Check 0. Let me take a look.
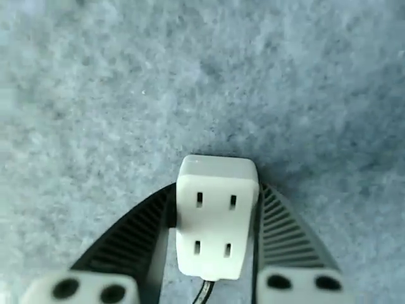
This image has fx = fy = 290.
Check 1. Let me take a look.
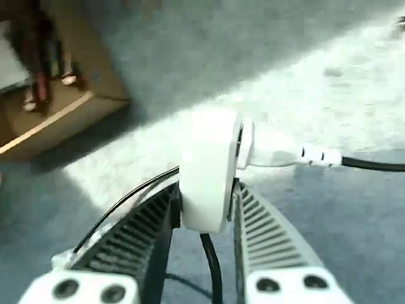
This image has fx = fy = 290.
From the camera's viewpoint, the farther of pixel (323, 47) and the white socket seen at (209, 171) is pixel (323, 47).
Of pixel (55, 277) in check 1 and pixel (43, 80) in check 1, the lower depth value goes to pixel (55, 277) in check 1.
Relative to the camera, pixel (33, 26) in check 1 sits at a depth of 27.5cm.
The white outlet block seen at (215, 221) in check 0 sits 11.1cm from the camera.
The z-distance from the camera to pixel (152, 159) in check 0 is 11.7cm.
